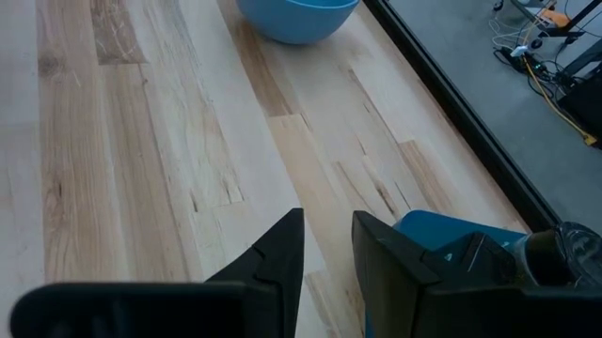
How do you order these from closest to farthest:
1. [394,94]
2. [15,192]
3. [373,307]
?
[373,307] → [15,192] → [394,94]

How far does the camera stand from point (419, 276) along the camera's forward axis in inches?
2.41

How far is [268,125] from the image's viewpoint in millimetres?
294

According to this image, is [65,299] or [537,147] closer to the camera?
[65,299]

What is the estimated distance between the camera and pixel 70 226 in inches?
7.99

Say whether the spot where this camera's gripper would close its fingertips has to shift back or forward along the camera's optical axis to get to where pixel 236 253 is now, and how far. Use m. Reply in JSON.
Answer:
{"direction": "forward", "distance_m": 0.115}

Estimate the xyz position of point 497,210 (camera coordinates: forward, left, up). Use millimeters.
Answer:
(317, -204, -41)

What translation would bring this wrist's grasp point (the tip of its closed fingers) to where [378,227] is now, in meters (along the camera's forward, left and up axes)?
(-0.022, -0.011, 0.002)

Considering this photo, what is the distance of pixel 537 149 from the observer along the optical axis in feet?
6.413

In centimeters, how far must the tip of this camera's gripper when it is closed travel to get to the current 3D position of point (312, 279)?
13.5

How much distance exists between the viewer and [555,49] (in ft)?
9.063

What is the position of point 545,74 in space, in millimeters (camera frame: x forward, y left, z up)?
(2473, -1985, 791)

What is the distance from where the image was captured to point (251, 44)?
34.7cm

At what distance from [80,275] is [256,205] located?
123 millimetres

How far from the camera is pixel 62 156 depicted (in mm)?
226

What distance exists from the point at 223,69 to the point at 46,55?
0.151m

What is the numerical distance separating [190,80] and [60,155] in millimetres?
126

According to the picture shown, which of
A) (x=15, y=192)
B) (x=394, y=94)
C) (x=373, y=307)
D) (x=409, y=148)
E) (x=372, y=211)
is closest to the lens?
(x=373, y=307)

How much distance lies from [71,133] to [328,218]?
0.215m

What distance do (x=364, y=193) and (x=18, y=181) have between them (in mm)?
263

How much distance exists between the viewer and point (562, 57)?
2.673 metres

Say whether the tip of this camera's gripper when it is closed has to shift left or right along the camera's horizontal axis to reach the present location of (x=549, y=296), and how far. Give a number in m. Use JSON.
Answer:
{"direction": "right", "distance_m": 0.018}

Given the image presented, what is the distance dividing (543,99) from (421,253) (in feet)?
9.614

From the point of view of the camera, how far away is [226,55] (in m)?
0.327

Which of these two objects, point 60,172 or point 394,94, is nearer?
point 60,172

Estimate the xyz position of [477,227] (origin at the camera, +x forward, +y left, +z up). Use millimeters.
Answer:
(206, -119, -38)

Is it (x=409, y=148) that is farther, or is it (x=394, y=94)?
(x=394, y=94)
